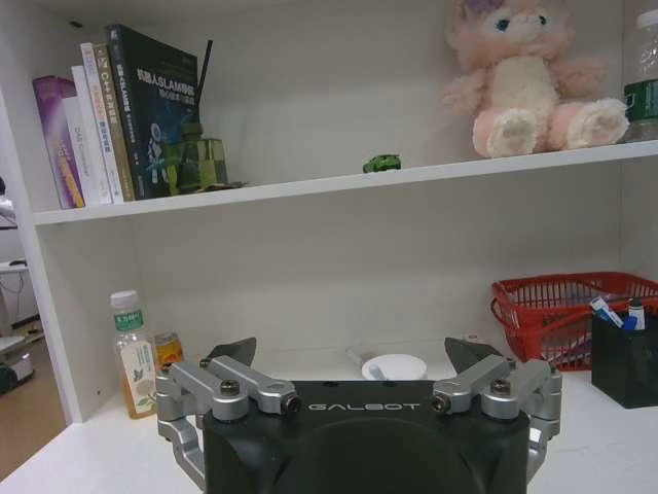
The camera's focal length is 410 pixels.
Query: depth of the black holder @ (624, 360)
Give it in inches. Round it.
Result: about 21 in
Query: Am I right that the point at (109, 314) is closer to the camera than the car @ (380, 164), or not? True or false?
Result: false
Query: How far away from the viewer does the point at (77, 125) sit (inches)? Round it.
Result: about 25 in
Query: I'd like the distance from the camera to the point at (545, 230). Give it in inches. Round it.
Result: about 30 in
